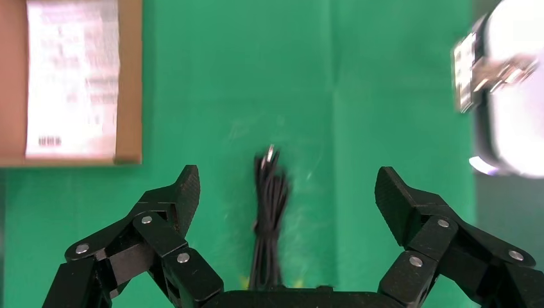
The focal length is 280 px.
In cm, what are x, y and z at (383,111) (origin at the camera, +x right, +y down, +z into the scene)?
(11.9, -5.0, 29.9)

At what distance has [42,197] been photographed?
350mm

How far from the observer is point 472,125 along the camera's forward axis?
0.952 feet

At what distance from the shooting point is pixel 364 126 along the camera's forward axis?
30.1cm

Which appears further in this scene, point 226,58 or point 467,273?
point 226,58

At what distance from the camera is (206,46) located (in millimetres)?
321

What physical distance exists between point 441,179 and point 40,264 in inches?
19.38

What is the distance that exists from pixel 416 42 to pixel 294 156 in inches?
7.01

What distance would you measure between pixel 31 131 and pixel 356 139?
15.67 inches

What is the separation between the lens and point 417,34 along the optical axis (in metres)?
0.295

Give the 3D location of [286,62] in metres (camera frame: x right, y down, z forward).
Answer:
(0.015, -0.106, 0.311)

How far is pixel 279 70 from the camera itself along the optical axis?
312mm

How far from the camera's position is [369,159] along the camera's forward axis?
299 mm

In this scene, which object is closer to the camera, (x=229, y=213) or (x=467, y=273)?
(x=467, y=273)

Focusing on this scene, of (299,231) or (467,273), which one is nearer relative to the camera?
(467,273)

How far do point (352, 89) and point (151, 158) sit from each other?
0.798 ft

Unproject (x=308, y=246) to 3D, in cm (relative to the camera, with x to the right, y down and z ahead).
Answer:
(3.9, 9.8, 31.0)

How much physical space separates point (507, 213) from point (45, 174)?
538 millimetres

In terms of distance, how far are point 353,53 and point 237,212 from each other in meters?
0.217

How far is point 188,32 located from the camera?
32.3 centimetres

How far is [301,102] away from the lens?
309 millimetres
